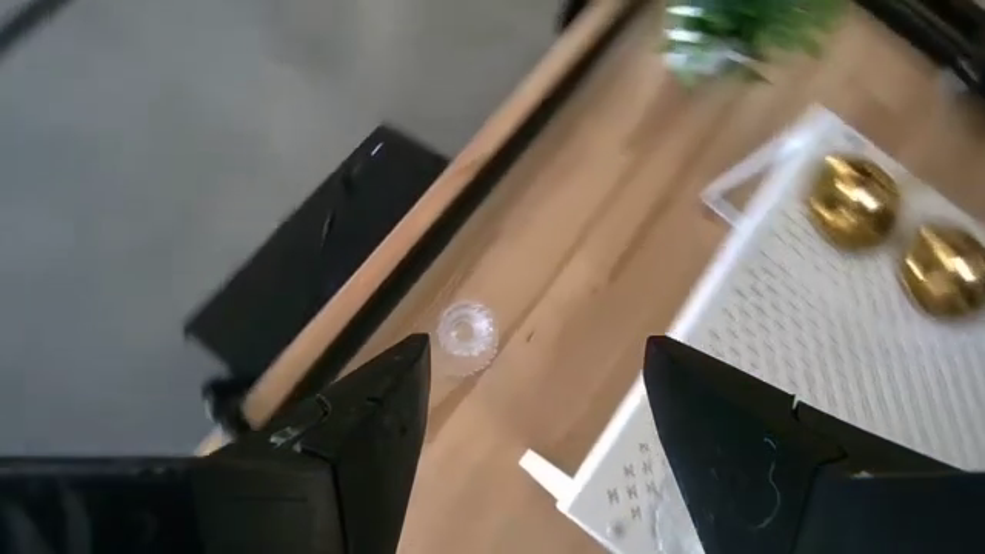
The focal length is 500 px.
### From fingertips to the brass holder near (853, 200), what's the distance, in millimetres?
309

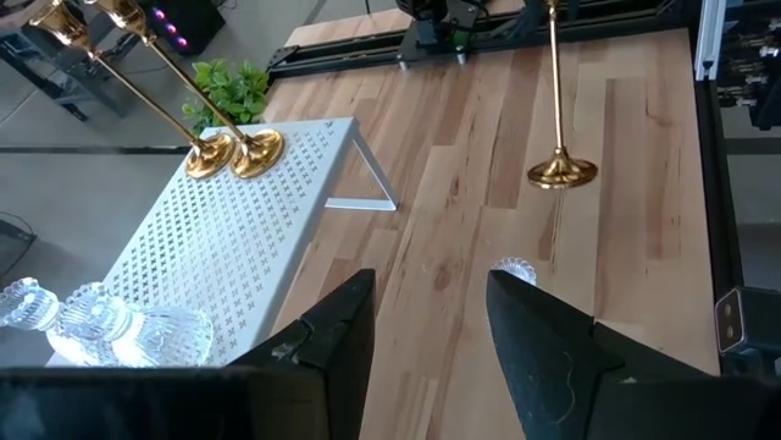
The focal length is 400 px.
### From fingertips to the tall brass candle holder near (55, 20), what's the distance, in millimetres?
403

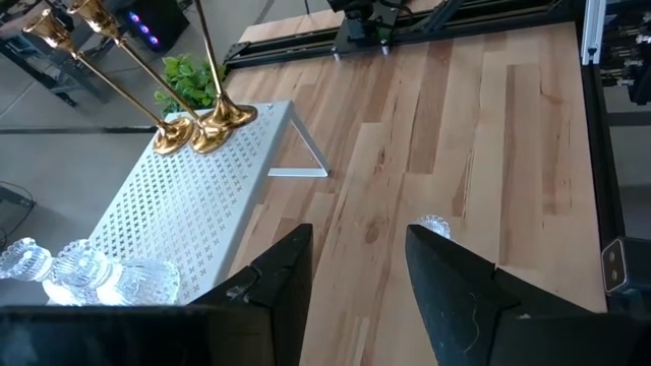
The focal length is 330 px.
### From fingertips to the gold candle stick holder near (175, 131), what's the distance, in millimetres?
422

